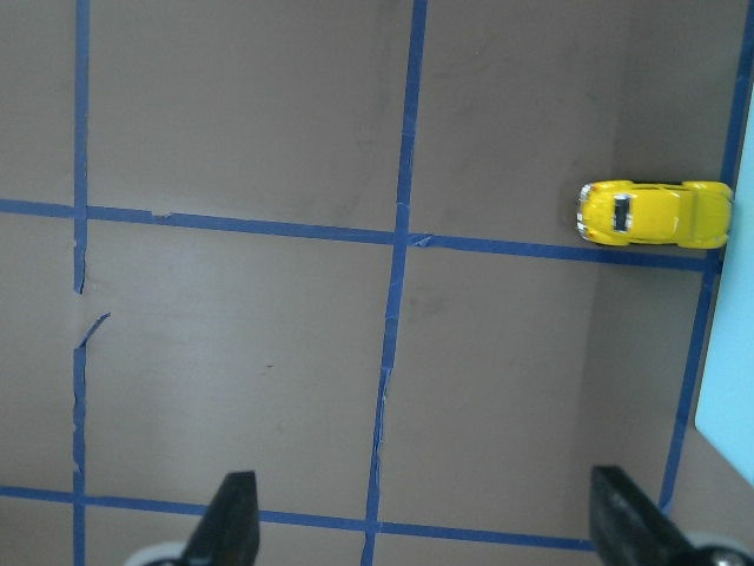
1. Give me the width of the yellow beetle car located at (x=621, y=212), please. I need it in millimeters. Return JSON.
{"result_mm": 43}
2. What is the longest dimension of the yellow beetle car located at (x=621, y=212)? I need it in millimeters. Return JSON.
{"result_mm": 108}
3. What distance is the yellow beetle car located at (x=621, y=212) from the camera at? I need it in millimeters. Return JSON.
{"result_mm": 382}
